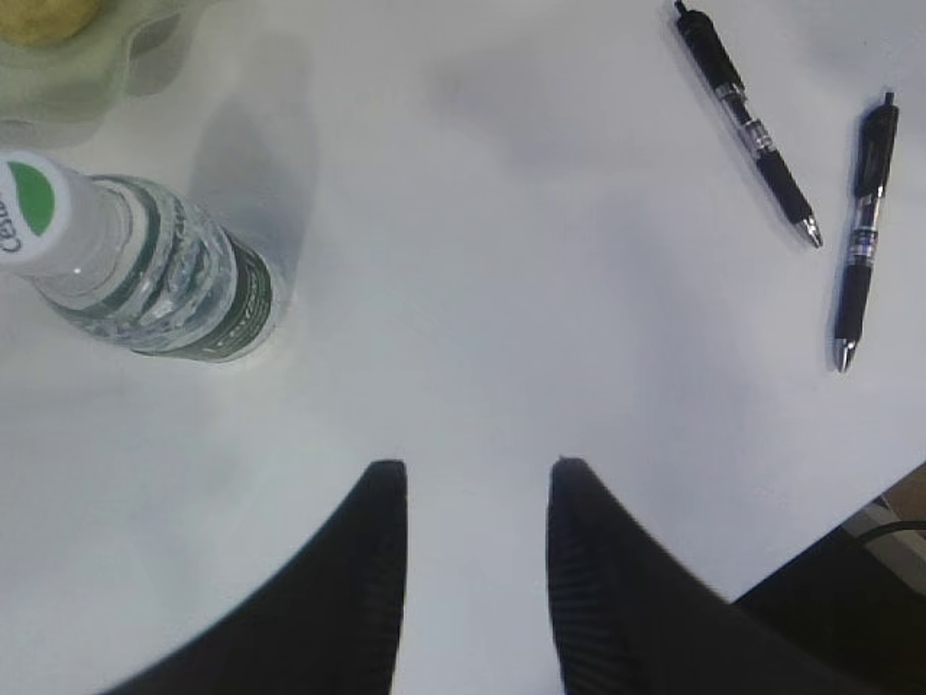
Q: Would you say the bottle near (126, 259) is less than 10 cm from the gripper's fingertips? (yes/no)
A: no
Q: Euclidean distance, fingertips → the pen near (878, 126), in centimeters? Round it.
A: 35 cm away.
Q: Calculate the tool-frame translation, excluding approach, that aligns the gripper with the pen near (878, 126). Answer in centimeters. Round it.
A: Go 21 cm right and 3 cm up.
